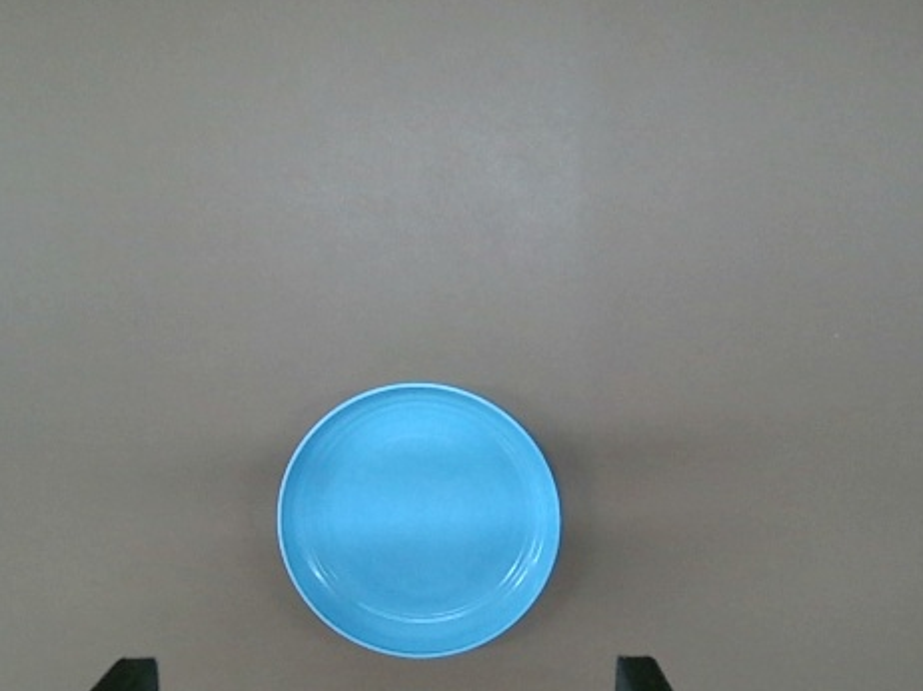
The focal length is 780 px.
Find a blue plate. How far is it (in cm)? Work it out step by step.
Position in the image: (420, 506)
Endpoints: (278, 520), (558, 520)
Size in pixels = 558 − 278 = 280 px
Real size ≈ 19.6 cm
Depth = focal length × real size / size in pixels = 780 × 19.6 / 280 = 54.6 cm
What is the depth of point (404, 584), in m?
0.56
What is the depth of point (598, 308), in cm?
54.3
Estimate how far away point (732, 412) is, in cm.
54.8
